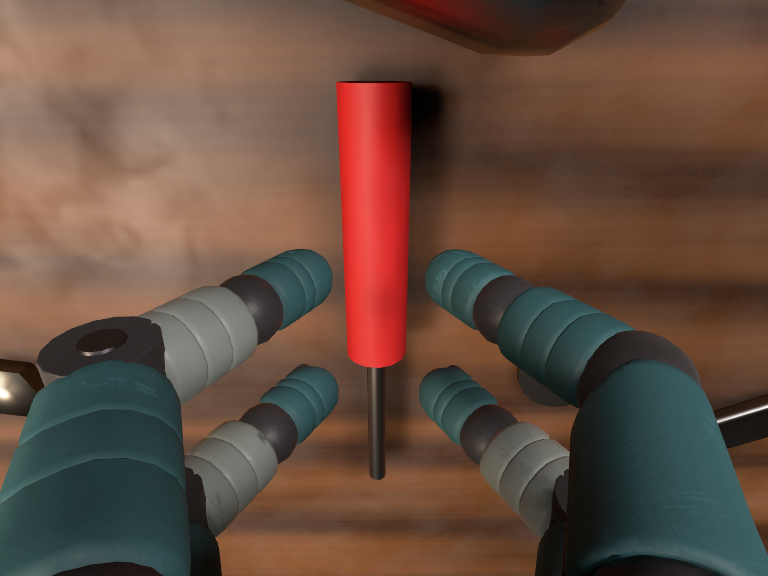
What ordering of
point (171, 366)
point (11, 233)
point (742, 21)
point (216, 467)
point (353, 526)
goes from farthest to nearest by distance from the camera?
point (353, 526), point (11, 233), point (742, 21), point (216, 467), point (171, 366)

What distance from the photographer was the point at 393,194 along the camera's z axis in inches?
5.79

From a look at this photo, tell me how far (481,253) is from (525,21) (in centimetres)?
9.7

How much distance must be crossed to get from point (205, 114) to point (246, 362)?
10.4 cm

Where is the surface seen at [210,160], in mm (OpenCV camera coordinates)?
(-62, -46, 164)

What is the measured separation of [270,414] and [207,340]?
38 millimetres

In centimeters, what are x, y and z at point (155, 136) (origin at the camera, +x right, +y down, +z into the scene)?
(-8.0, -5.3, 16.0)

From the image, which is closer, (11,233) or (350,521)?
(11,233)

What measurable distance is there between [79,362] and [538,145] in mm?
151

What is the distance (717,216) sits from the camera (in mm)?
175

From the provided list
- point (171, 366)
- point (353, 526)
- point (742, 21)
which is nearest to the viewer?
point (171, 366)

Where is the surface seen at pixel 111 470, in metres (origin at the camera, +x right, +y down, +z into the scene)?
(-0.030, 0.020, 0.050)

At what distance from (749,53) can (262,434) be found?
0.192m

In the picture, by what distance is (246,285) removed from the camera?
0.314 feet

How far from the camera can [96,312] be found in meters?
0.191

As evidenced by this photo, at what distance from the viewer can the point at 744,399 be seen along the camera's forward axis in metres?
0.214

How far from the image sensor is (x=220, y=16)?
0.144m

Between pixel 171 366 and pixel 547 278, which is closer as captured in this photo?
pixel 171 366

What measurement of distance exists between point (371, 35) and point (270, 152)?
52 millimetres

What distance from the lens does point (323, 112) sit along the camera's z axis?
0.157m

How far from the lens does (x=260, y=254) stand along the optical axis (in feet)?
0.590

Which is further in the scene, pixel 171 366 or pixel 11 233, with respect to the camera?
pixel 11 233

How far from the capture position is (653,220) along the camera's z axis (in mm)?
175
